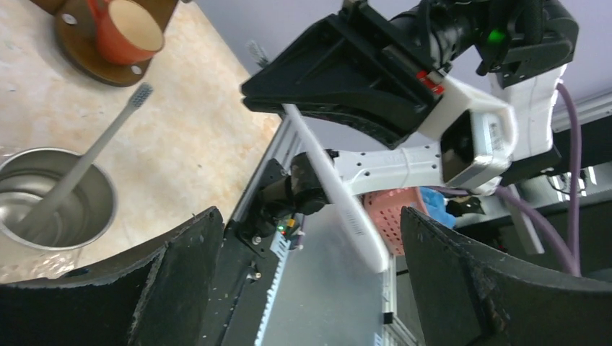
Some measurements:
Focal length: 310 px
> The metal cup at pixel column 35, row 169: left or right of the hand?
left
> Tell me the along-axis distance from the gripper's tips to the metal cup at pixel column 35, row 169.
78 millimeters
